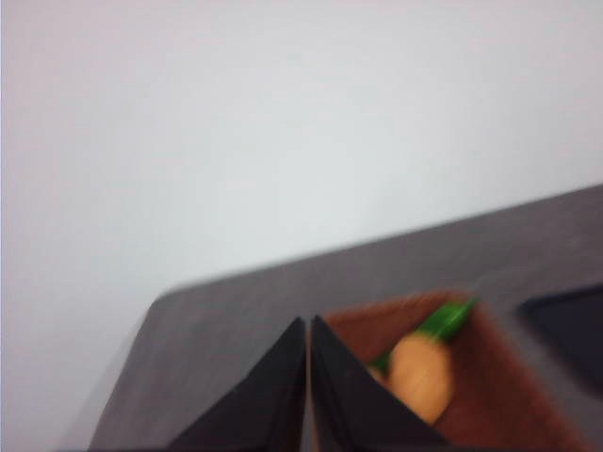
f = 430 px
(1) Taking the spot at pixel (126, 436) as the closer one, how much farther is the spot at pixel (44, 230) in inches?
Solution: 8.3 in
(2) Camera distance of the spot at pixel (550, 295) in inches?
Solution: 22.2 in
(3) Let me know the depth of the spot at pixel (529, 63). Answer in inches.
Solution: 28.6 in
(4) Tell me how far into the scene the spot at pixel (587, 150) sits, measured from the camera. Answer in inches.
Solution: 31.4 in
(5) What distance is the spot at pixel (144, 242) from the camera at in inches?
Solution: 29.8 in
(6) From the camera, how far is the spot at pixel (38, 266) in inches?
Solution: 29.1 in
